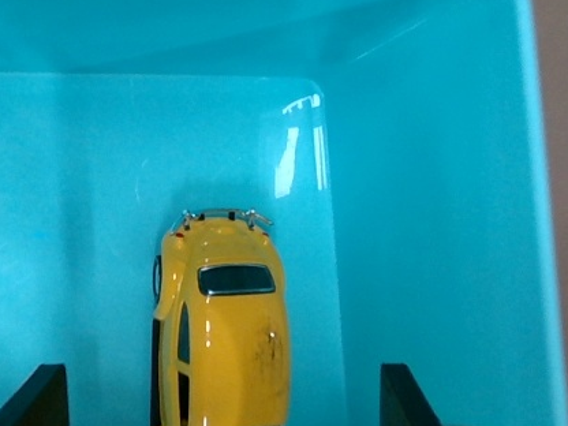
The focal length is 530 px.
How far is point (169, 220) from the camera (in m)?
0.193
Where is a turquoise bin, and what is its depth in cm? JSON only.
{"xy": [58, 68], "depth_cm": 18.0}
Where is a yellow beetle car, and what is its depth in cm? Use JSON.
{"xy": [221, 339], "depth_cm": 15.9}
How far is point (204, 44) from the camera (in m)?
0.172
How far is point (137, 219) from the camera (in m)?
0.189
